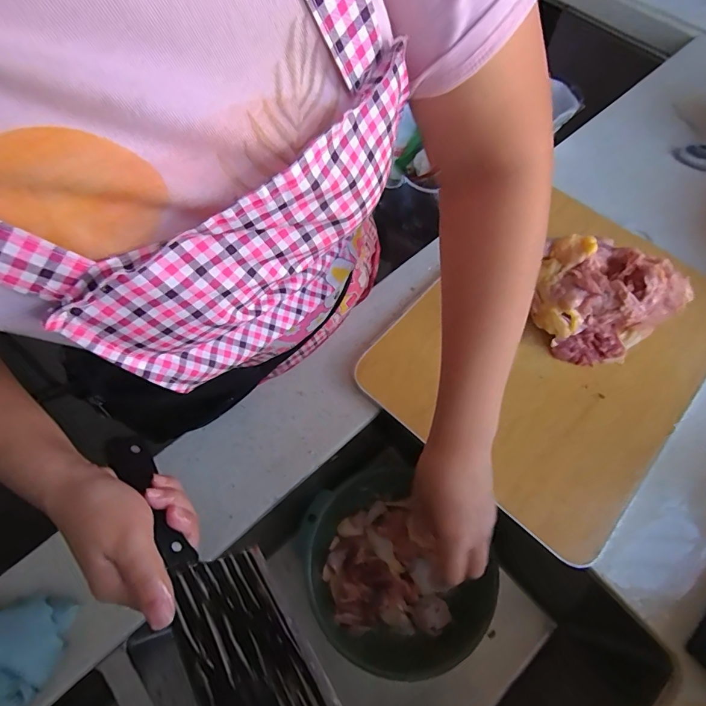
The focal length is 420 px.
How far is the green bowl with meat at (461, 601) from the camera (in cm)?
54.0
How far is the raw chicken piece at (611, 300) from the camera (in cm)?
45.6
